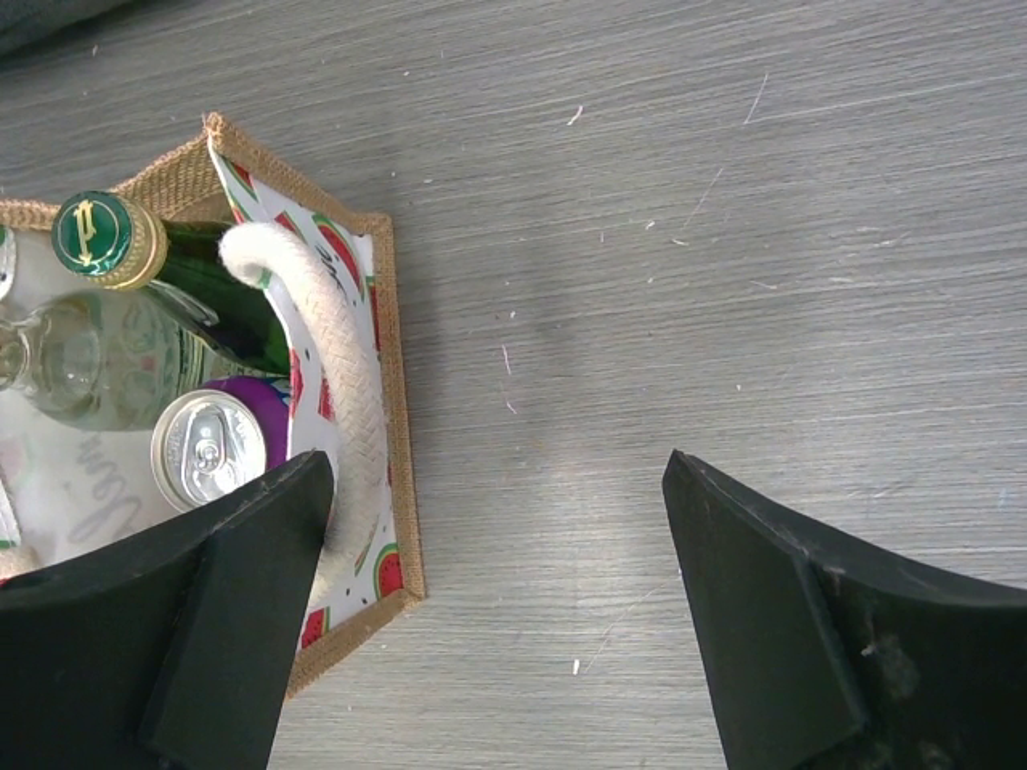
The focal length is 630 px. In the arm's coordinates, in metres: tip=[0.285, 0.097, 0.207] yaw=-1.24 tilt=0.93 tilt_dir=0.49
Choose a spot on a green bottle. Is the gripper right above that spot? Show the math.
Green bottle: pixel (113, 241)
Where the gripper would land: (579, 440)
Offset right in the image: about -0.116 m
Offset up in the image: about 0.063 m
Image right, in the arm's axes = (cos(yaw), sin(yaw)) = (cos(-1.24), sin(-1.24)) = (0.325, -0.946)
Image up, in the arm's axes = (-sin(yaw), cos(yaw)) = (0.946, 0.325)
Move = offset right * image right + offset up * image up = -0.116 * (0.325, -0.946) + 0.063 * (0.946, 0.325) = (0.022, 0.130) m
New position = tip + move = (0.285, 0.097) + (0.022, 0.130) = (0.307, 0.227) m
Distance to move = sqrt(0.022^2 + 0.130^2) = 0.132 m
Lined up (within 0.02 m)? 0.132 >= 0.02, so no
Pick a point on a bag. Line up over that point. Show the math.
Bag: pixel (215, 169)
Where the gripper would land: (579, 440)
Offset right in the image: about -0.120 m
Offset up in the image: about 0.105 m
Image right, in the arm's axes = (cos(yaw), sin(yaw)) = (cos(-1.24), sin(-1.24)) = (0.325, -0.946)
Image up, in the arm's axes = (-sin(yaw), cos(yaw)) = (0.946, 0.325)
Move = offset right * image right + offset up * image up = -0.120 * (0.325, -0.946) + 0.105 * (0.946, 0.325) = (0.060, 0.148) m
New position = tip + move = (0.285, 0.097) + (0.060, 0.148) = (0.345, 0.245) m
Distance to move = sqrt(0.060^2 + 0.148^2) = 0.160 m
Lined up before the move (within 0.02 m)? 0.160 >= 0.02, so no
